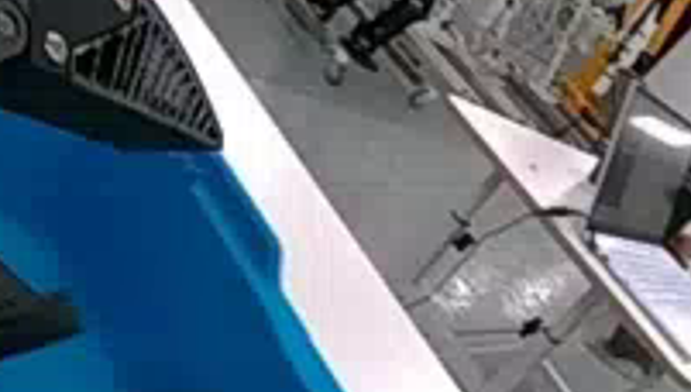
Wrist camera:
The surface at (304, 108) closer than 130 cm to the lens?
no

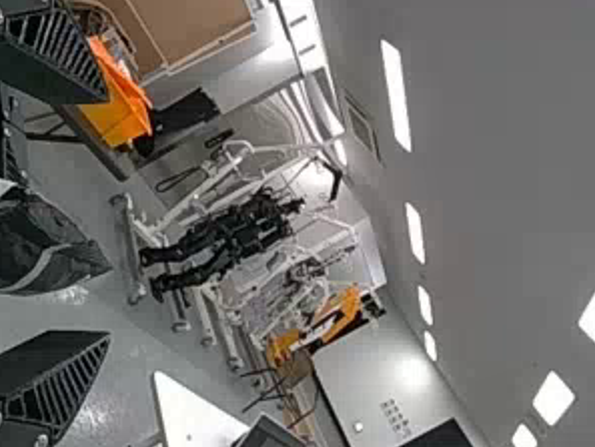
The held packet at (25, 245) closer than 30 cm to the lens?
yes

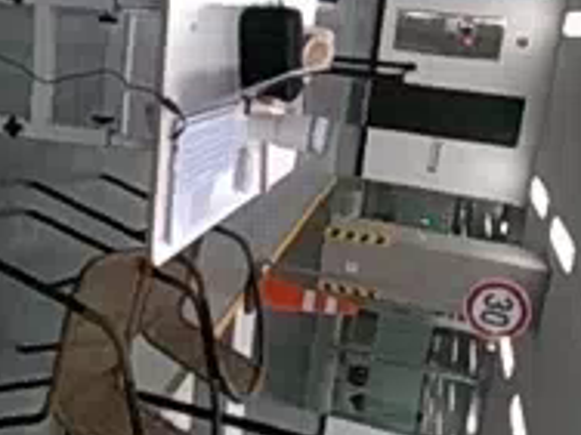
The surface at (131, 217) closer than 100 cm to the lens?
no

